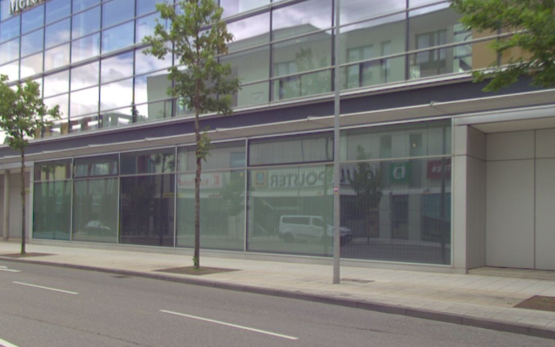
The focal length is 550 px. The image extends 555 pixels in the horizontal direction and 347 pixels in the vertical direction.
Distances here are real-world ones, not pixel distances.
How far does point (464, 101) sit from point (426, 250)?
4179mm

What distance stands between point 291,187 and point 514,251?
694 centimetres

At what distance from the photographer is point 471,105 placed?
49.5ft

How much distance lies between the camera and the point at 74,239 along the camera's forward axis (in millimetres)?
25604

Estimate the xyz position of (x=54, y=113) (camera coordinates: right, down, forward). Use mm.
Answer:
(-8966, -2344, 21352)

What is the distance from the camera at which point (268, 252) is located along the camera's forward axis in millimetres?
19084

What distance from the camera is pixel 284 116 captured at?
19.2 metres

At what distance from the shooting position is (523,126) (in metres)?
16.8

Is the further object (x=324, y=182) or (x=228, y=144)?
(x=228, y=144)

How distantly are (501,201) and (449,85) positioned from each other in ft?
12.2

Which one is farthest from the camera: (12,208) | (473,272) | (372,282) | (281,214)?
(12,208)

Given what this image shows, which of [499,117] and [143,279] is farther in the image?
[499,117]

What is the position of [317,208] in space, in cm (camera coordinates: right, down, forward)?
(126, 113, 1835)

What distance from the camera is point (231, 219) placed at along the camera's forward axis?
20.4m

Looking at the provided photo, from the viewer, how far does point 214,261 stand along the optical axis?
60.1 ft

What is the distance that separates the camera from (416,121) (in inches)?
678

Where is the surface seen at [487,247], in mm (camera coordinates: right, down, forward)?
(6108, 2160, 17061)

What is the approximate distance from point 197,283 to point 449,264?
7.06 metres

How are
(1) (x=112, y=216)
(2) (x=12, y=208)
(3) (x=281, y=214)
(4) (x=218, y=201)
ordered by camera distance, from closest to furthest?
(3) (x=281, y=214) < (4) (x=218, y=201) < (1) (x=112, y=216) < (2) (x=12, y=208)

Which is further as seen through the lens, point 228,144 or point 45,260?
point 228,144

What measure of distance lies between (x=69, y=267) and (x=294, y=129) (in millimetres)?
8663

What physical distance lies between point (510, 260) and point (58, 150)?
18452 mm

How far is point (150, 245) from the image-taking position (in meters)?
22.5
